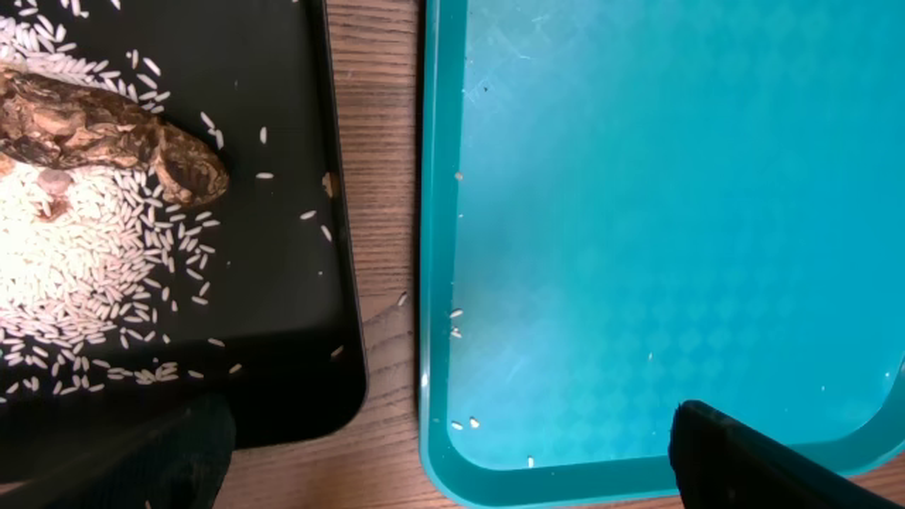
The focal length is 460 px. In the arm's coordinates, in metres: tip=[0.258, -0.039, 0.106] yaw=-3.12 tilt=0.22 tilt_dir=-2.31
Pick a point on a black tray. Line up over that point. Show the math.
Black tray: at (241, 50)
Where the gripper would land: (412, 256)
Offset right in the image: about -0.061 m
Offset up in the image: about 0.082 m
Image right, in the arm's axes = (cos(yaw), sin(yaw)) = (cos(-3.12), sin(-3.12)) = (-1.000, -0.022)
Image up, in the arm's axes = (-sin(yaw), cos(yaw)) = (0.022, -1.000)
Move = offset right * image right + offset up * image up = -0.061 * (-1.000, -0.022) + 0.082 * (0.022, -1.000) = (0.063, -0.081) m
Goal = tip + move = (0.258, -0.039) + (0.063, -0.081) = (0.321, -0.120) m
Distance to move = sqrt(0.063^2 + (-0.081)^2) = 0.103 m
Lined up already (within 0.02 m)? 0.103 >= 0.02, so no
